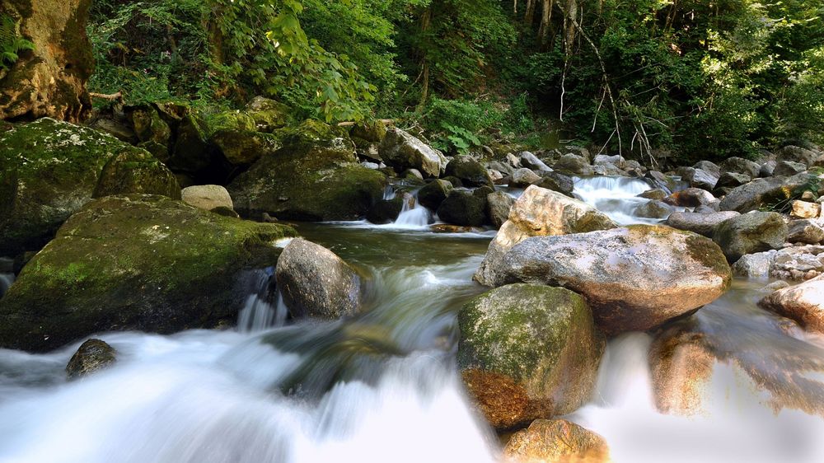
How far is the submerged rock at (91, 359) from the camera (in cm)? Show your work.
Endpoints: (65, 370), (116, 351)
True size ≈ 37.1 cm
Size in pixels = √((116 − 65)² + (370 − 351)²) = 54 px
Focal length ≈ 450 px
Distance from the camera = focal length × true size / size in pixels = 450 × 37.1 / 54 = 309.2 cm
